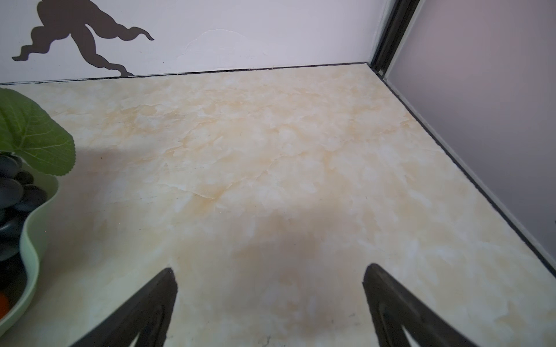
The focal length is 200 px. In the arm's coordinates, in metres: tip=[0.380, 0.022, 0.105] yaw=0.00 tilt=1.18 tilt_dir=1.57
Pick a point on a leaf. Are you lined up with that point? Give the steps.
Leaf: at (55, 147)
Going straight down, the gripper lands at: (269, 305)
Gap right in the image ≈ -0.168 m
Gap up in the image ≈ 0.088 m
Image right, in the arm's axes = (cos(yaw), sin(yaw)) = (cos(0.00), sin(0.00)) = (1.000, 0.000)
Image up, in the arm's axes = (-sin(yaw), cos(yaw)) = (0.000, 1.000)
Move = gap right · image right + gap up · image up = -0.168 · (1.000, 0.000) + 0.088 · (0.000, 1.000) = (-0.168, 0.088) m
New position = tip + move = (0.380, 0.022) + (-0.168, 0.088) = (0.212, 0.110) m
Distance to move = √((-0.168)² + 0.088²) = 0.190 m
Lined up (within 0.02 m)? 0.190 ≥ 0.02, so no
